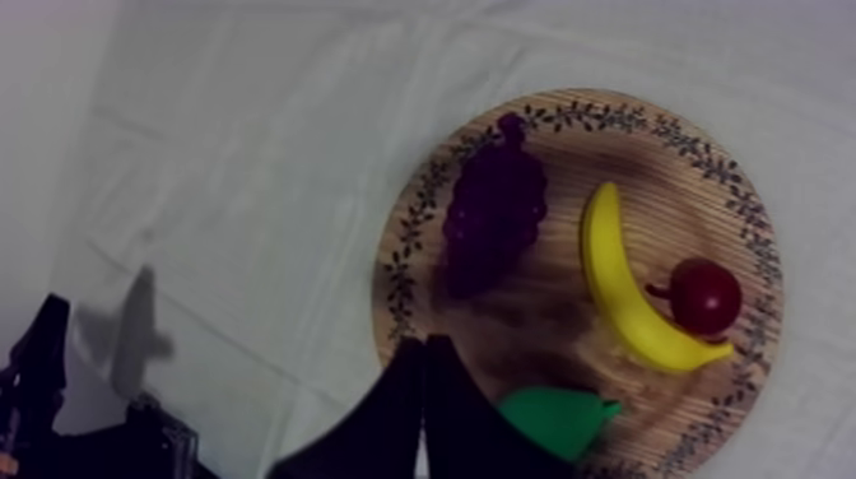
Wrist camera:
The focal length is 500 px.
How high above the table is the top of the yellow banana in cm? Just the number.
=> 3.6
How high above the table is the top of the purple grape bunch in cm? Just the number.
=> 5.0
